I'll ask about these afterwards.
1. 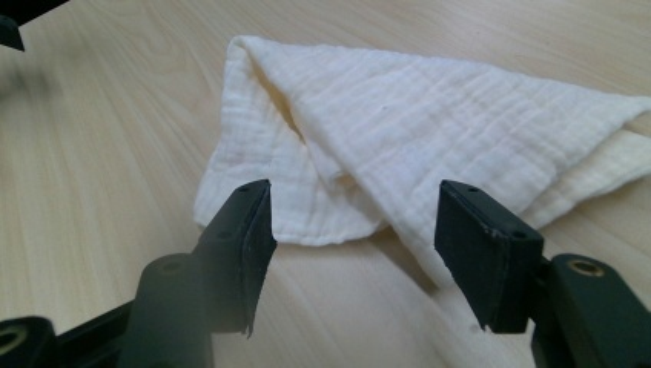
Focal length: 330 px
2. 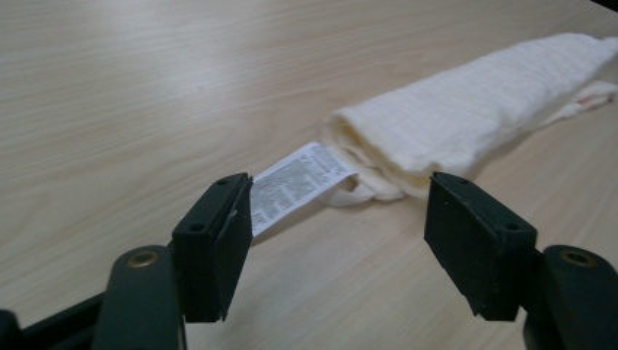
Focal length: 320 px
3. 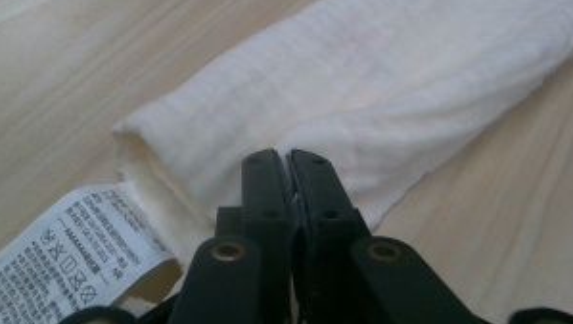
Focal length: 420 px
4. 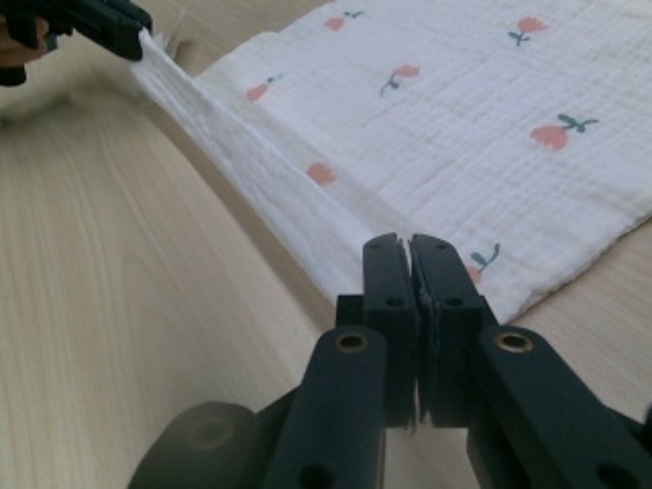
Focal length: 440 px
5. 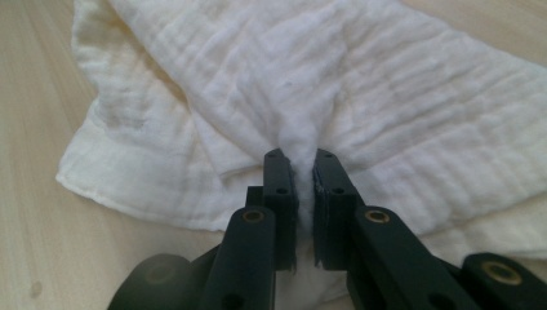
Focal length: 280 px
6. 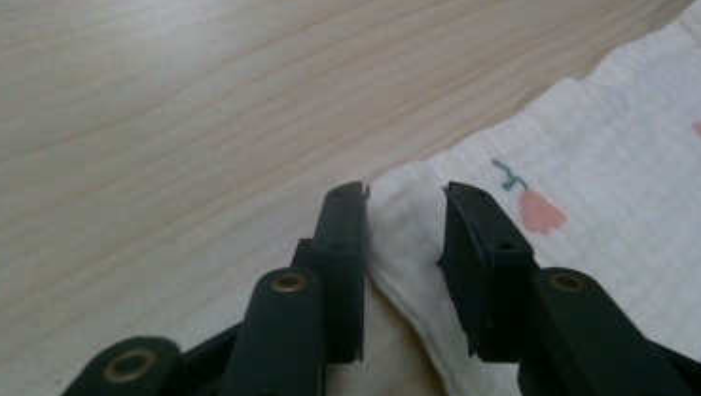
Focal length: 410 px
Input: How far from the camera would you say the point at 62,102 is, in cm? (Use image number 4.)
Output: Seen from the camera, the point at 62,102 lies at a depth of 37.7 cm.
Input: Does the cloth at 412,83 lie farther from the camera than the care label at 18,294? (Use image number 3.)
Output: Yes.
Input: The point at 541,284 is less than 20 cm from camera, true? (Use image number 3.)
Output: Yes.
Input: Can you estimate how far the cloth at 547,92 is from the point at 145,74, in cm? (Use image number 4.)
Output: The Euclidean distance from the point at 145,74 to the cloth at 547,92 measures 24.0 cm.
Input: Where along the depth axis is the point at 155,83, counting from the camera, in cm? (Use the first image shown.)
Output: The depth of the point at 155,83 is 26.6 cm.
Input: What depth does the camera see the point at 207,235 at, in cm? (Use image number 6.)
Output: Relative to the camera, the point at 207,235 sits at a depth of 10.7 cm.
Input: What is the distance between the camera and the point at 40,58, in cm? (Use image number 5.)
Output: Seen from the camera, the point at 40,58 lies at a depth of 18.6 cm.
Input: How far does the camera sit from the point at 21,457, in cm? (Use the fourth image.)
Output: The point at 21,457 has a depth from the camera of 17.4 cm.
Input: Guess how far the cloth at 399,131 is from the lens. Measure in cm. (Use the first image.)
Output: The distance between the camera and the cloth at 399,131 comes out to 15.1 cm.
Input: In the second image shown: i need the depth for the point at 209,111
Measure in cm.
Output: The distance between the camera and the point at 209,111 comes out to 19.7 cm.
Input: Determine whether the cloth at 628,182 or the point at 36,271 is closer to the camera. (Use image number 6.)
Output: The nearer to the camera, of the cloth at 628,182 and the point at 36,271, is the point at 36,271.
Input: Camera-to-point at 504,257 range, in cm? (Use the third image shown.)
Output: Seen from the camera, the point at 504,257 lies at a depth of 12.2 cm.
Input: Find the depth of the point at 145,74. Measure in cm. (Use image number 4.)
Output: The distance between the lens and the point at 145,74 is 29.2 cm.
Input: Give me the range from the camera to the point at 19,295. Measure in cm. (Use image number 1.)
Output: The point at 19,295 appears at a camera distance of 18.8 cm.
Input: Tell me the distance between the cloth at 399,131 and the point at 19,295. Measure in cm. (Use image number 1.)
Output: The 3D distance between the cloth at 399,131 and the point at 19,295 comes to 22.8 cm.
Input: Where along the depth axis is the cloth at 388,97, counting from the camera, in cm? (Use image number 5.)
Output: Relative to the camera, the cloth at 388,97 sits at a depth of 11.2 cm.
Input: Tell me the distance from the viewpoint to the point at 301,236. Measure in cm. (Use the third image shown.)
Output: The point at 301,236 lies at roughly 8.2 cm from the camera.
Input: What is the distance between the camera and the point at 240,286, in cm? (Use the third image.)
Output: The z-distance from the camera to the point at 240,286 is 6.2 cm.
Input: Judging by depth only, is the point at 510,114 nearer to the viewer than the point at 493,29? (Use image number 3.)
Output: Yes.
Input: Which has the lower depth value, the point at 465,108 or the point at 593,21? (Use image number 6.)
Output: The point at 465,108 and the point at 593,21 differ in depth, and the closer of them is the point at 465,108.
